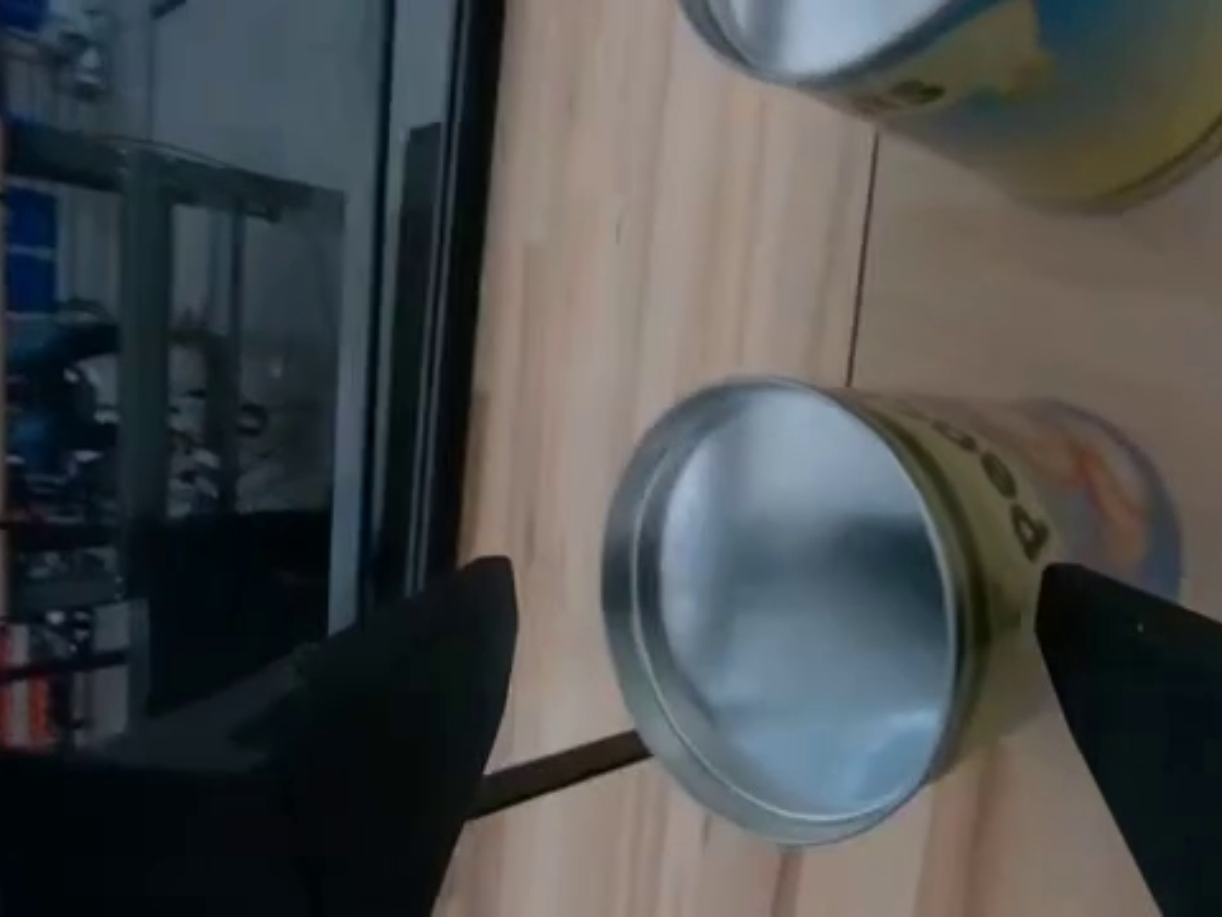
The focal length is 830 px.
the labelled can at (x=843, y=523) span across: 62 millimetres
